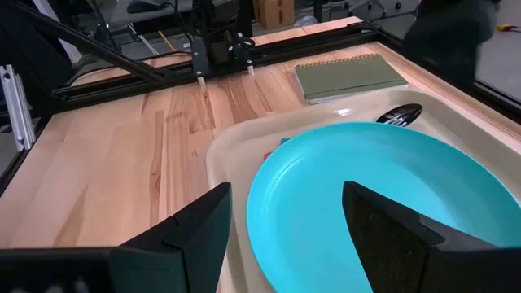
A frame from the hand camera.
With respect to the fingertips, the tray at (239, 147) shows up on the left side of the frame.
Compared with the plate at (378, 155), the tray at (239, 147) sits to the left in the photo.
